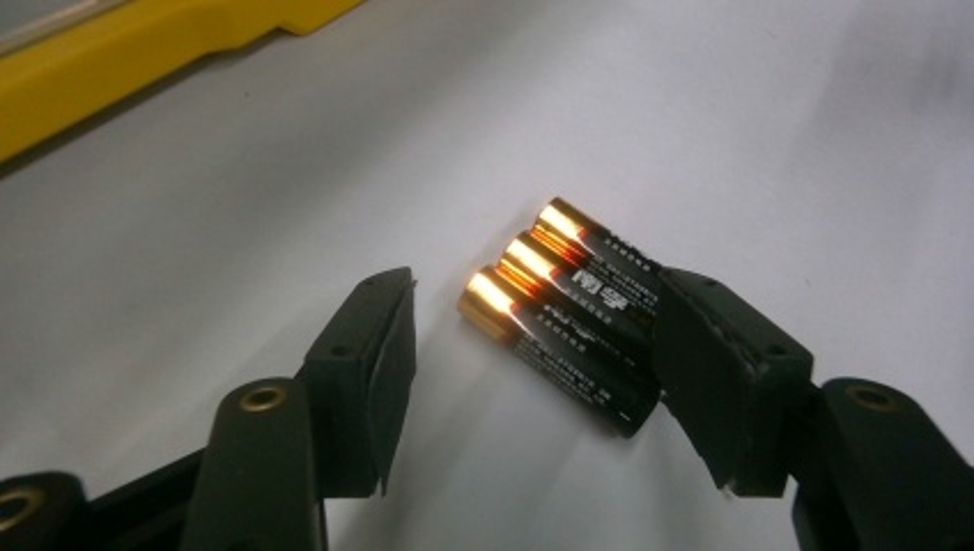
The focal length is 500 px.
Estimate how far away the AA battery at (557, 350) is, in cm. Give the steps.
Actual span ~ 1.5 cm
Edge pixels: (542, 371), (580, 320)
Apparent span = sqrt((580 - 542)**2 + (371 - 320)**2) = 64 px
Distance = focal length * actual span / apparent span = 500 * 1.5 / 64 = 11.7 cm
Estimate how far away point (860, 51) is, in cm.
20.3
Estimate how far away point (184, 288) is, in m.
0.122
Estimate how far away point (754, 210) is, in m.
0.156
